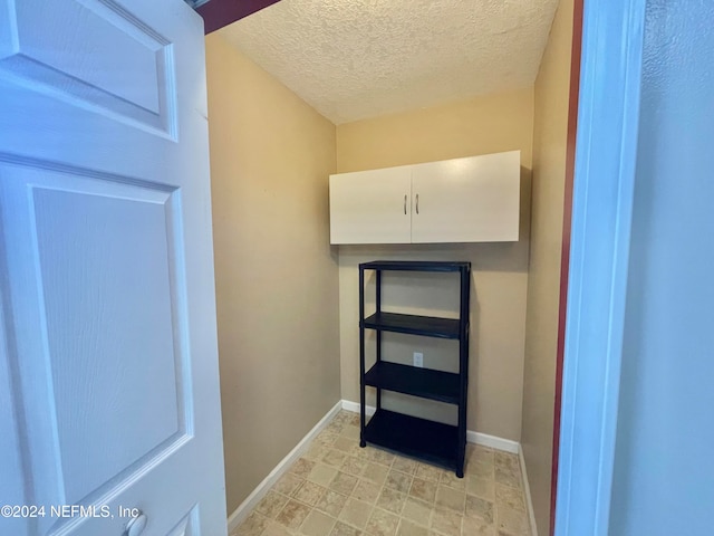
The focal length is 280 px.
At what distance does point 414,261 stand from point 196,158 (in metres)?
1.42

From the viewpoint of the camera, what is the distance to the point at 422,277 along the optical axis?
207 cm

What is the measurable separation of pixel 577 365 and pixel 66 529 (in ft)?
3.10

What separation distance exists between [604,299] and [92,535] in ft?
3.32

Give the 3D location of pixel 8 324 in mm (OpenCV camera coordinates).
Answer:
(-509, 82, 405)

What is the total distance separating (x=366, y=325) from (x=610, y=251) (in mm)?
1543

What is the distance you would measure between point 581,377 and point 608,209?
0.31 metres

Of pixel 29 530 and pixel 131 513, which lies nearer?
pixel 29 530

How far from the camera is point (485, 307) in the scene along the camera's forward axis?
1931 mm

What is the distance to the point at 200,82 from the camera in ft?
2.39

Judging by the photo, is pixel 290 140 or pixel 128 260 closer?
pixel 128 260

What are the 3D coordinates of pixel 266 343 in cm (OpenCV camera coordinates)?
(-53, 44, 162)

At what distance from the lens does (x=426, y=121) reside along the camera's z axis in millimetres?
1969

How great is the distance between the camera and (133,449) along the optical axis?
0.57 m

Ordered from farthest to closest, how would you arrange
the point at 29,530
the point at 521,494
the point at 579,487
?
the point at 521,494, the point at 579,487, the point at 29,530

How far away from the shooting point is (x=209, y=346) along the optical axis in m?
0.77

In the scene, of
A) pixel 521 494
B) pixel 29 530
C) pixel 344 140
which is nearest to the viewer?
pixel 29 530

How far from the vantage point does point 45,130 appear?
426 millimetres

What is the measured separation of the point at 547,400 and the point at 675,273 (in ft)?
3.03

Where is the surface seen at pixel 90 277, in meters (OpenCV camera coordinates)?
(-0.48, 0.02, 0.50)

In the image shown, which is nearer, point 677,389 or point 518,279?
point 677,389

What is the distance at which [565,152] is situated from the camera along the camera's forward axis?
38.9 inches

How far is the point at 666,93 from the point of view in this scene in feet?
1.45
